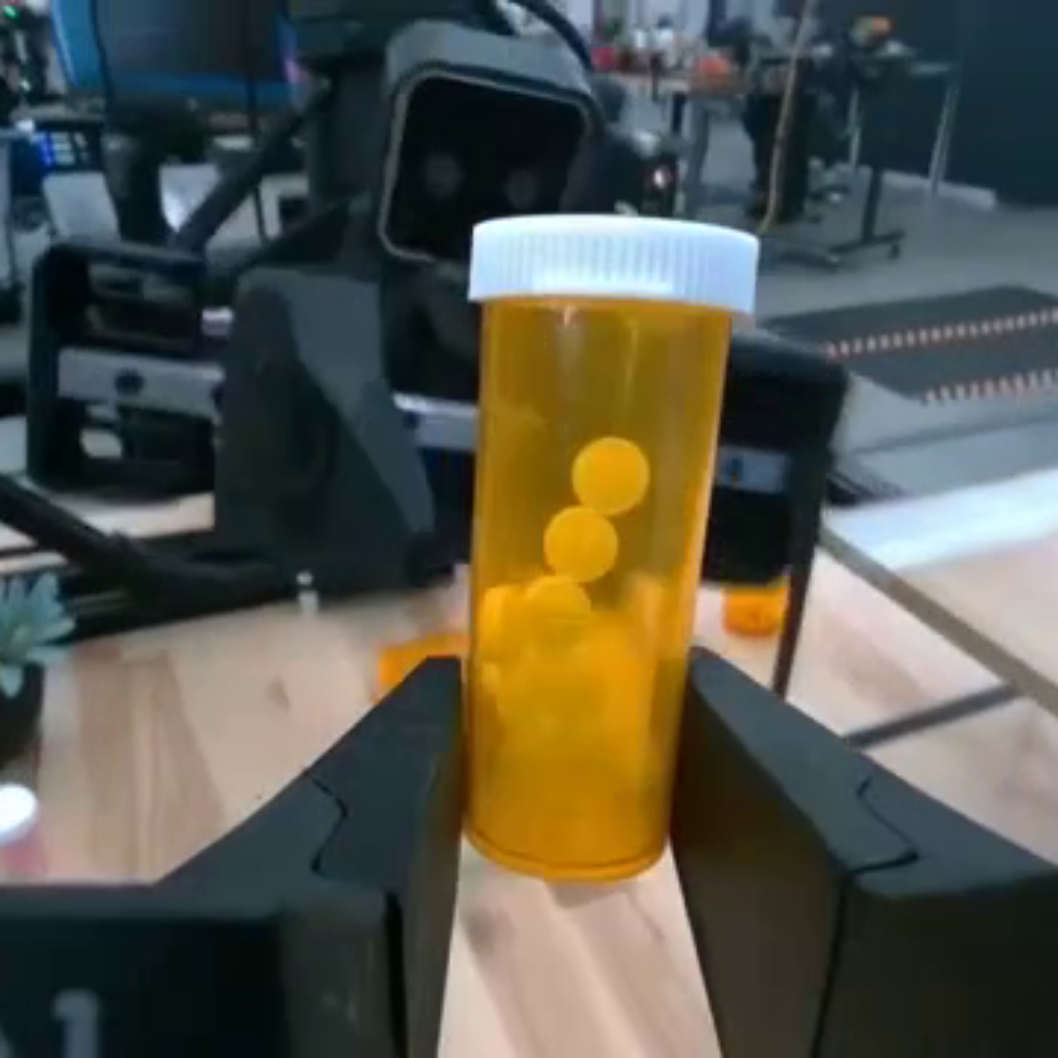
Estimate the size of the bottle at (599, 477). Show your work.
Actual size ≈ 6.3 cm
Edges: (573, 876), (617, 219)
Size in the image = √((617 - 573)² + (876 - 219)²) = 658 px
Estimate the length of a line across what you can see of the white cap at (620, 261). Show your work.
Actual size ≈ 2.6 cm
Edges: (474, 254), (756, 269)
Size in the image = √((756 - 474)² + (269 - 254)²) = 282 px
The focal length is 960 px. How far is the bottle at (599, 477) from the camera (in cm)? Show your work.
Distance from the camera = focal length · actual size / size in the image = 960 · 6.3 / 658 = 9.2 cm
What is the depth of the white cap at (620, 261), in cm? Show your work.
Distance from the camera = focal length · actual size / size in the image = 960 · 2.6 / 282 = 8.9 cm
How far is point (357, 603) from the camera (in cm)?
63.0
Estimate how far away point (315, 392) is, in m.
0.180
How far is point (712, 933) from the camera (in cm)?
8.6
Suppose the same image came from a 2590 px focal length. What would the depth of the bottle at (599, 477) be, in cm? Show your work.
Distance from the camera = focal length · actual size / size in the image = 2590 · 6.3 / 658 = 24.8 cm
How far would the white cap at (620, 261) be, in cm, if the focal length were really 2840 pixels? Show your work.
Distance from the camera = focal length · actual size / size in the image = 2840 · 2.6 / 282 = 26.2 cm
